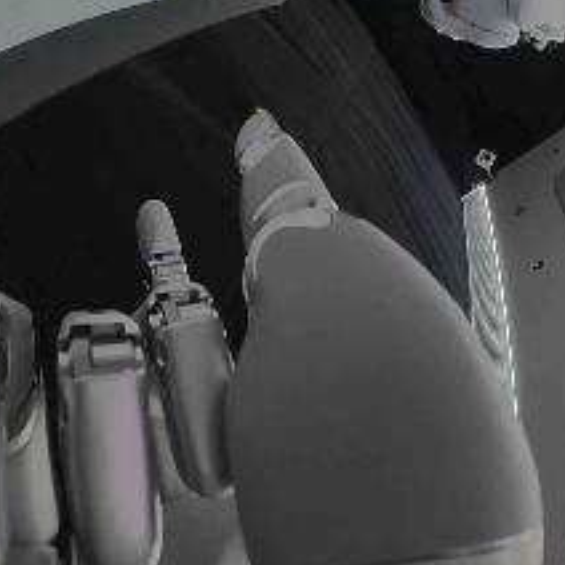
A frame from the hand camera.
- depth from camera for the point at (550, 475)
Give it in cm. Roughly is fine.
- 111 cm from the camera.
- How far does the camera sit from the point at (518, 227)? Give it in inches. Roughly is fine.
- 83 in from the camera.
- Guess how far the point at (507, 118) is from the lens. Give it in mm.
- The camera is 2394 mm from the point at (507, 118).
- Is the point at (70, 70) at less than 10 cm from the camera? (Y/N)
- N
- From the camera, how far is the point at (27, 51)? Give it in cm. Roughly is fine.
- Around 21 cm.
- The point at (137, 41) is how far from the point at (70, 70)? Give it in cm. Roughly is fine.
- Around 10 cm.
